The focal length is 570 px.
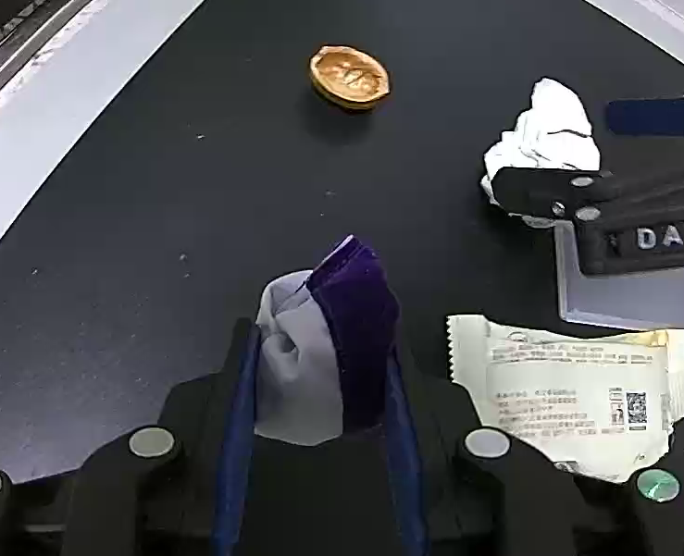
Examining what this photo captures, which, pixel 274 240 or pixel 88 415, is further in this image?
pixel 274 240

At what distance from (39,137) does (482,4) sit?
269 millimetres

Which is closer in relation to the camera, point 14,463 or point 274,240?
point 14,463

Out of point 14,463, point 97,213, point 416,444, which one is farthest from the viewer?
point 97,213

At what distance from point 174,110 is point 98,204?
57 millimetres

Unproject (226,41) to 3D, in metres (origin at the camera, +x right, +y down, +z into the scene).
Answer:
(-0.057, -0.117, 0.262)

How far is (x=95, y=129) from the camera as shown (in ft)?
0.747

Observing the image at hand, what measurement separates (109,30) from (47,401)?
182 millimetres

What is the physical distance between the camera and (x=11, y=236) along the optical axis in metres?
0.202

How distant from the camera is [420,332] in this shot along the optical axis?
230mm

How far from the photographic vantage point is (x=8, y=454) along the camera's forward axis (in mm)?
173

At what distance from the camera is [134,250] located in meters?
0.214

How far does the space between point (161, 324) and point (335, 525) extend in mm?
98

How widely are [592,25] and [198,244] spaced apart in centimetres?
30.9

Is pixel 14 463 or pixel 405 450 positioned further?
pixel 14 463

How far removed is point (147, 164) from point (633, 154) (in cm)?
26.8

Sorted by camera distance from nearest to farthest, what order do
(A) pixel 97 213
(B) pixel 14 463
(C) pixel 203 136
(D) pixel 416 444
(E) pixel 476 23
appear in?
(D) pixel 416 444
(B) pixel 14 463
(A) pixel 97 213
(C) pixel 203 136
(E) pixel 476 23

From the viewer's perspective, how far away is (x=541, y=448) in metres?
0.195

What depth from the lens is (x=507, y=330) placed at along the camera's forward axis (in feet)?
0.734

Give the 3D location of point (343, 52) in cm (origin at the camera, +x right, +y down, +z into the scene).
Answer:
(0.2, -10.7, 25.6)

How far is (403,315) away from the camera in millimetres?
231

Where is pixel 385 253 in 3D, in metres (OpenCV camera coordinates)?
(0.018, -0.010, 0.239)

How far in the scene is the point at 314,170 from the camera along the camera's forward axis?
0.246m
